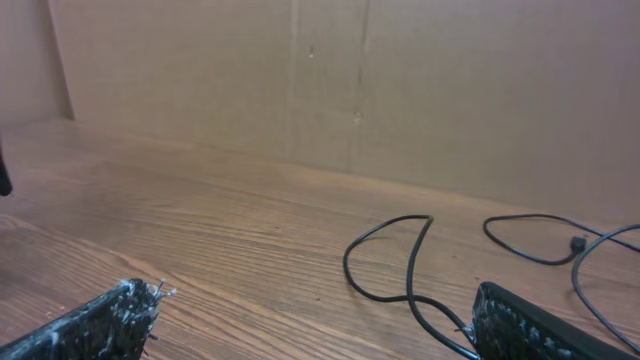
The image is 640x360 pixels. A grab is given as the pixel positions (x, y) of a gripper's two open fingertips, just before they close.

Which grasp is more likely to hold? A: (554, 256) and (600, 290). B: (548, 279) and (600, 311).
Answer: A

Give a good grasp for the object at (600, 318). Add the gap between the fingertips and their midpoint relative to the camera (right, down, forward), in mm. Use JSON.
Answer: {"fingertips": [[552, 280], [585, 288]], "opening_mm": 32, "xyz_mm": [292, 123, 372]}

